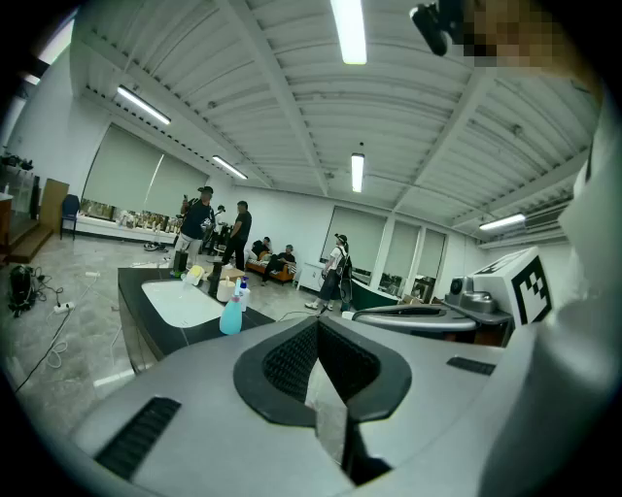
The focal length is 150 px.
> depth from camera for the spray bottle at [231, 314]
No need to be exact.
roughly 45 cm
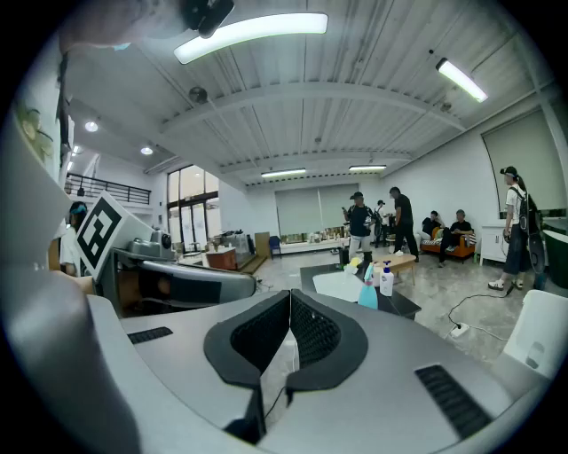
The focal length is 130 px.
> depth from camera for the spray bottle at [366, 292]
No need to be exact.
roughly 44 cm
